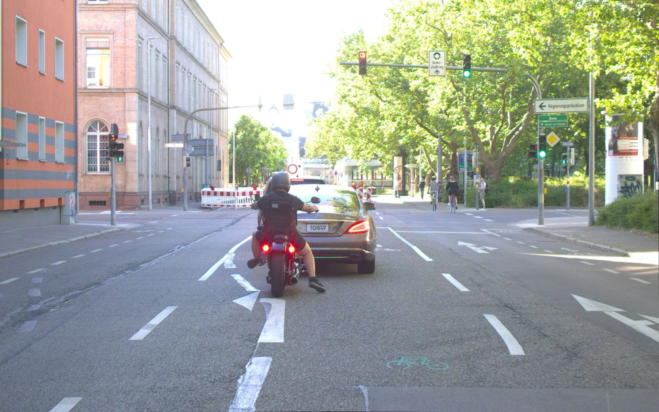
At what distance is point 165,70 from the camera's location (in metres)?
65.4

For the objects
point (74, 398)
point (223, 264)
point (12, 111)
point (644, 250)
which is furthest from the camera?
point (12, 111)

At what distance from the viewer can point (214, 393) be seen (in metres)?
8.48

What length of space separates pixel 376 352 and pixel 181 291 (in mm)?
6402

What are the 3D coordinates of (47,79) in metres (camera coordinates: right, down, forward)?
(-8.64, -3.76, 36.30)

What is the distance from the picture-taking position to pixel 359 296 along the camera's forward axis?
1555cm

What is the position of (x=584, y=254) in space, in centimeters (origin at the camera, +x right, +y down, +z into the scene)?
(555, 112, 2546)

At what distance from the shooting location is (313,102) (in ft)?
204

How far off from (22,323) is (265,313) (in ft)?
8.91

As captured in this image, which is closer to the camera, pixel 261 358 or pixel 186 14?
pixel 261 358

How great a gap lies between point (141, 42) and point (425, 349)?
164 ft

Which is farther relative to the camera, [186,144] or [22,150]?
[186,144]

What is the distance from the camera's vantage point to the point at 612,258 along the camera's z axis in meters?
24.4

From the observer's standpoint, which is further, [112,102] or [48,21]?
[112,102]

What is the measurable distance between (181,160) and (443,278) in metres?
53.9

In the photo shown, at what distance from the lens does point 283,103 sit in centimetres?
6231

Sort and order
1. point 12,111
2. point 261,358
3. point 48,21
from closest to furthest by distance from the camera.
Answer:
point 261,358 → point 12,111 → point 48,21

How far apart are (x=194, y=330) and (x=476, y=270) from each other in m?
8.95

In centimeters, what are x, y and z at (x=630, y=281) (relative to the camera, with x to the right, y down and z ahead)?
(480, 125, 1863)

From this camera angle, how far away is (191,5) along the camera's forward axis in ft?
243

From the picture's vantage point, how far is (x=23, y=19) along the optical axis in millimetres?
33384

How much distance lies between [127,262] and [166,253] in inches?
89.4

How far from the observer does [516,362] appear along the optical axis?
10.0 metres
